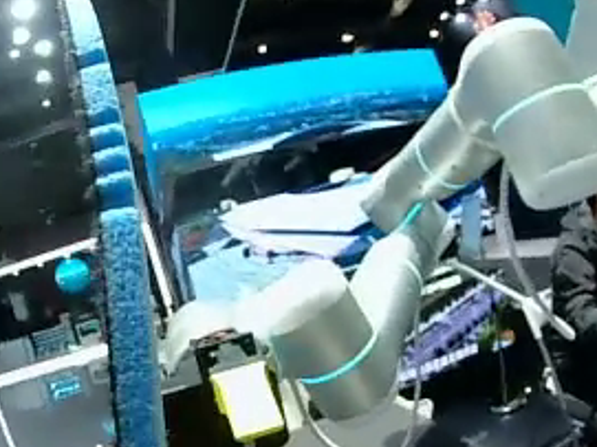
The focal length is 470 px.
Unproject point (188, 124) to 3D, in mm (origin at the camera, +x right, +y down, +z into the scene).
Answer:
(-572, -554, 2470)

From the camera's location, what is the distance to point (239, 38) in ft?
18.753

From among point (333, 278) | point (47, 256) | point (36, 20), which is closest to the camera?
point (333, 278)

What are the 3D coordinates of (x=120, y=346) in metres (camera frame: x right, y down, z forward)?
(-0.028, 0.019, 0.068)

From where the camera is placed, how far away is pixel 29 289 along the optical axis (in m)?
5.247

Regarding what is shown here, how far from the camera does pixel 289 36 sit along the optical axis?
594.9 centimetres

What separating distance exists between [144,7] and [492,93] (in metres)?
5.234

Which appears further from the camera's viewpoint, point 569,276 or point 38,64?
point 38,64

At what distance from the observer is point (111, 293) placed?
2.72 inches

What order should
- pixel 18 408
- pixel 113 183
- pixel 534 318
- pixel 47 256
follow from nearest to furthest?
pixel 113 183
pixel 534 318
pixel 18 408
pixel 47 256

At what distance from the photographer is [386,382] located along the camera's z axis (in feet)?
1.451

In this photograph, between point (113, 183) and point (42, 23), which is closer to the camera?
point (113, 183)

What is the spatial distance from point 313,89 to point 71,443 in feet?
13.442

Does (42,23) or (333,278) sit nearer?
(333,278)

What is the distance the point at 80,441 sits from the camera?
13.234 ft

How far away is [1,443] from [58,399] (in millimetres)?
1003

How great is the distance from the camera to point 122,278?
0.070 metres

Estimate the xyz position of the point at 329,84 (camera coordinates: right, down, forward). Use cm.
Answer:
(21.8, -85.3, 279.1)

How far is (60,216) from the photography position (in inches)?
226.08

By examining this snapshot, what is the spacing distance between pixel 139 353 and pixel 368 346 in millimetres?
387

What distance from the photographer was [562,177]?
40.0cm

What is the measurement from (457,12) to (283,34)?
2.467 meters

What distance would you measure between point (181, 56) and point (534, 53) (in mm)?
5662
